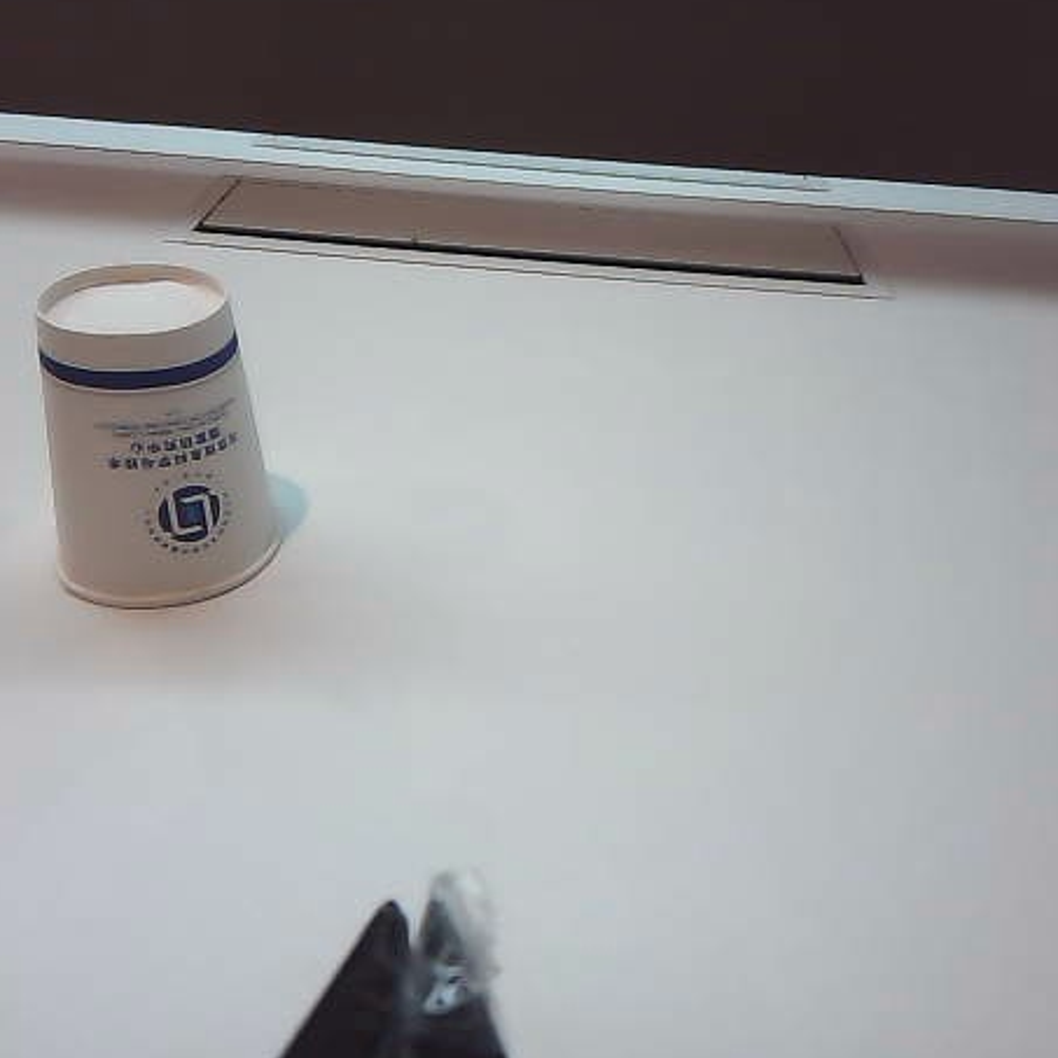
Input: Along its longest axis, how long is the paper cup (meters)?
Output: 0.104 meters
Input: Camera-to-paper cup range (meters)?
Output: 0.315 meters
